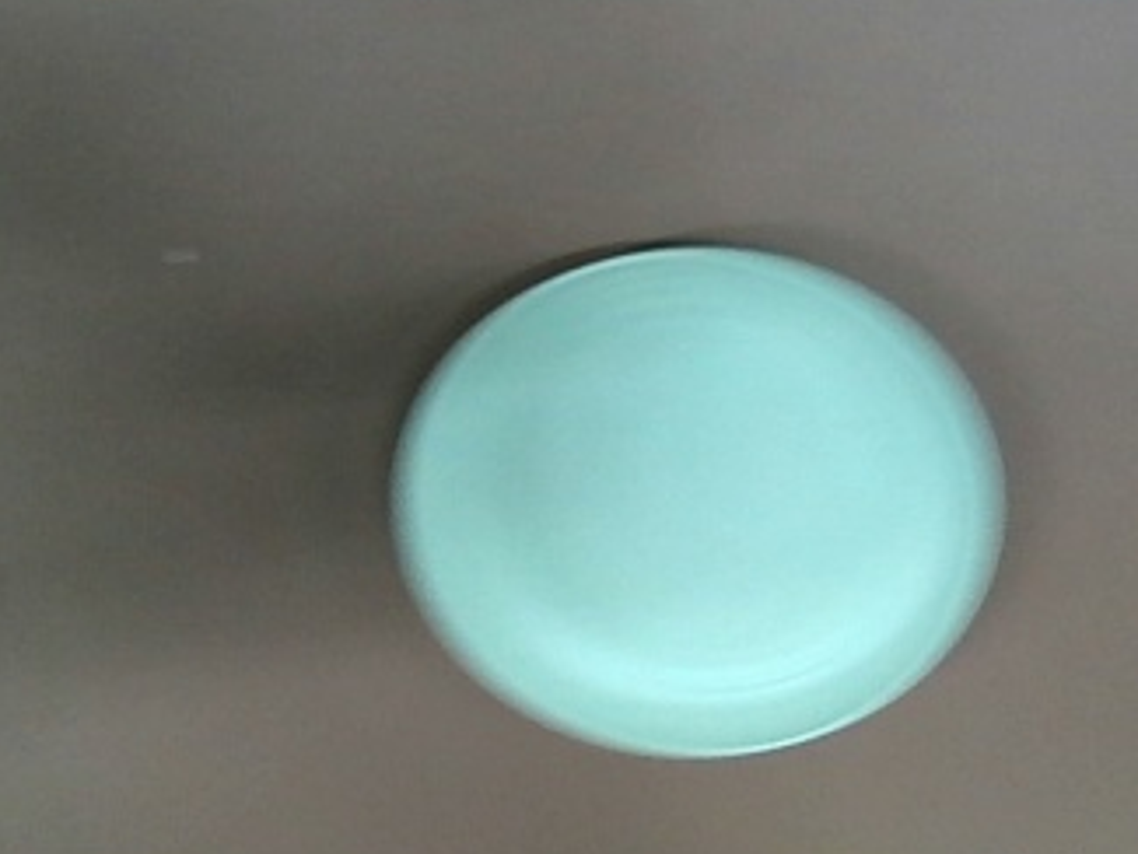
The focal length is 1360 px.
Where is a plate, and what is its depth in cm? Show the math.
Pixel: (698, 491)
Opposite edges: (393, 502), (1003, 502)
Apparent span = 1003 − 393 = 610 px
Actual span ≈ 23.2 cm
Distance = focal length × actual span ÷ apparent span = 1360 × 23.2 ÷ 610 = 51.7 cm
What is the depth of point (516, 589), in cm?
55.0
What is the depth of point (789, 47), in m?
0.46
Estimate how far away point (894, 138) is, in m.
0.48
